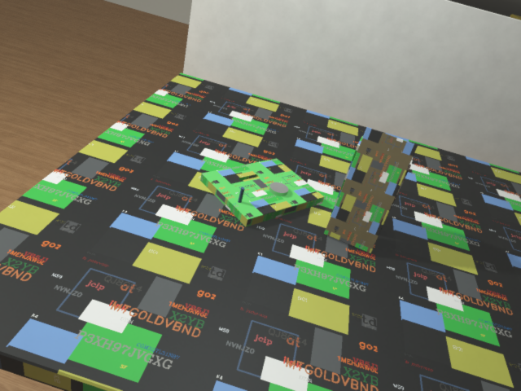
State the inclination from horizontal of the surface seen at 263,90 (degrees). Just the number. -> 90
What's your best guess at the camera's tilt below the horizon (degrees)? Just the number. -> 33
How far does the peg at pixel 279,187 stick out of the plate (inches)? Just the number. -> 0.3
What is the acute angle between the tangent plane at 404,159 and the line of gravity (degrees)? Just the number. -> 21
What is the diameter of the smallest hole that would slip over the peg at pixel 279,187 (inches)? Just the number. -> 1.3
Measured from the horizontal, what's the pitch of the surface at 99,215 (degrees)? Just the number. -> 0
